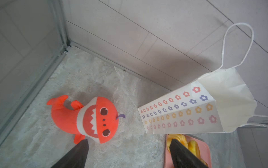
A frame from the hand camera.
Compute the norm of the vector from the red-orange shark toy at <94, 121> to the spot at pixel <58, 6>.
32.7 cm.

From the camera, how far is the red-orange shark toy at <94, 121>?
25.3 cm.

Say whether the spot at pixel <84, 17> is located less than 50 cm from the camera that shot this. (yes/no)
Yes.

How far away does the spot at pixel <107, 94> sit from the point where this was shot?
38.9 cm.

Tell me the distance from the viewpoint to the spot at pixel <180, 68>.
45.0 cm.

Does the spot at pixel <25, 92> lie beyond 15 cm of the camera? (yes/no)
Yes.

